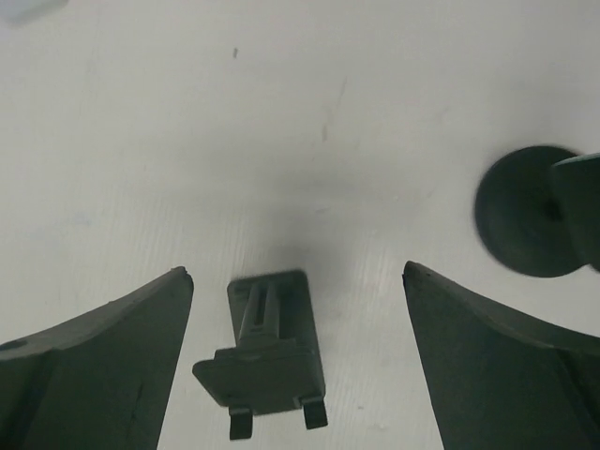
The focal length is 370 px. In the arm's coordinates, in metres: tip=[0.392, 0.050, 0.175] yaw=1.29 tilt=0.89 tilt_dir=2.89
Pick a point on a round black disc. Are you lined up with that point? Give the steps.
Round black disc: pixel (519, 220)
Spot straight below the gripper: (306, 251)
Offset right in the picture ~ 0.176 m
Offset up in the picture ~ 0.026 m
Picture right, in the arm's axes = (cos(yaw), sin(yaw)) = (cos(1.29), sin(1.29)) = (0.277, 0.961)
Picture up, in the arm's axes = (-sin(yaw), cos(yaw)) = (-0.961, 0.277)
Move = offset right * picture right + offset up * picture up = 0.176 * (0.277, 0.961) + 0.026 * (-0.961, 0.277) = (0.024, 0.176) m
Target = tip + move = (0.392, 0.050) + (0.024, 0.176) = (0.416, 0.226) m
Distance to move = sqrt(0.024**2 + 0.176**2) = 0.178 m
Lined up (within 0.02 m)? 0.178 >= 0.02, so no
